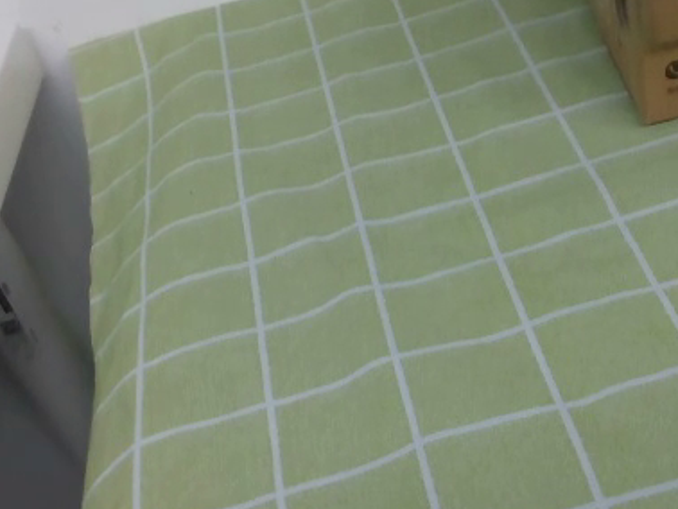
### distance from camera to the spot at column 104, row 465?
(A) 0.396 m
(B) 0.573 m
(A) 0.396 m

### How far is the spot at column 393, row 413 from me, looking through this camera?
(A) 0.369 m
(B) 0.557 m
(A) 0.369 m

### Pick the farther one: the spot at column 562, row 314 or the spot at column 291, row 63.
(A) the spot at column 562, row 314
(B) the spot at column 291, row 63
(B) the spot at column 291, row 63

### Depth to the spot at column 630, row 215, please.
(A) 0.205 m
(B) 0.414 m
(B) 0.414 m

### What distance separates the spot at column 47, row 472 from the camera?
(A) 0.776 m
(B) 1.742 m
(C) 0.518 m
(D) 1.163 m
(A) 0.776 m

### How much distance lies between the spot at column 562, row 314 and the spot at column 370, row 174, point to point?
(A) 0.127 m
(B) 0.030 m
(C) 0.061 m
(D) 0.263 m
(A) 0.127 m

